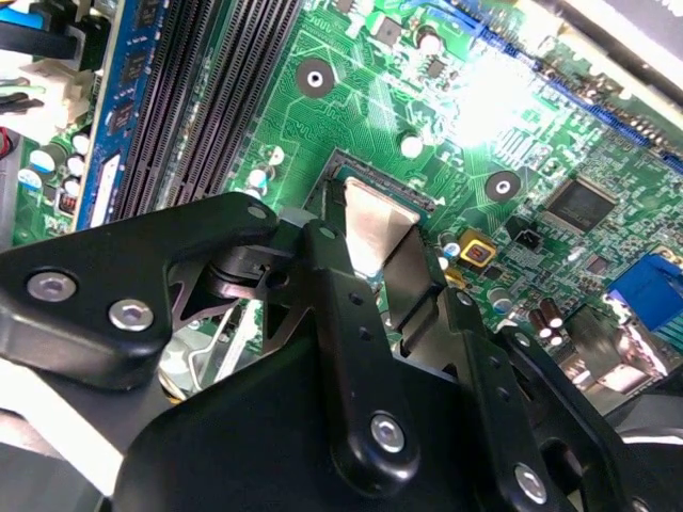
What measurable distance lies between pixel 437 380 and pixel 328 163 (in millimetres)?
86

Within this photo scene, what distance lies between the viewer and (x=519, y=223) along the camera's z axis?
15.9 centimetres

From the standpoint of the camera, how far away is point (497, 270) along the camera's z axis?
172 millimetres

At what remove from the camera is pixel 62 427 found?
5.9cm

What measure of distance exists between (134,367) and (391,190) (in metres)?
0.109

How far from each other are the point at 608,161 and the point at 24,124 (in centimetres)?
18.4

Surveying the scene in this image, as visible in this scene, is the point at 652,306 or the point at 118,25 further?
the point at 652,306

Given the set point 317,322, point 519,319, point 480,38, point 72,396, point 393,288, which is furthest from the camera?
point 519,319

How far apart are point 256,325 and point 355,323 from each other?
10.6 centimetres

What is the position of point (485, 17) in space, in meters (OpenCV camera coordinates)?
(0.035, -0.057, 0.100)

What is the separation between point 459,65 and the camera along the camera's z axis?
0.129 metres

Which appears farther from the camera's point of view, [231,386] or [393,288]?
[393,288]

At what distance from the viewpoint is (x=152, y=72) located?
12.6 cm

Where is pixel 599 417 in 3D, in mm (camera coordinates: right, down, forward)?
(62, 39, 100)

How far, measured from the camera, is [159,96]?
5.16 inches

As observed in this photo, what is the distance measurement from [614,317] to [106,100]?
20.3 cm

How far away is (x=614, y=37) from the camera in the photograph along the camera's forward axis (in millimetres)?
62

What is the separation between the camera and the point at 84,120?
13.6 cm

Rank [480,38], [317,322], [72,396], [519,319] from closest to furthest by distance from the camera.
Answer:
[72,396], [317,322], [480,38], [519,319]

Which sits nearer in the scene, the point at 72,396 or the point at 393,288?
the point at 72,396

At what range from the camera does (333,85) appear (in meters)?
0.134

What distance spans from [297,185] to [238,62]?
45 mm

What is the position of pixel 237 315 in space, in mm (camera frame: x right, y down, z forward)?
(-42, 25, 172)
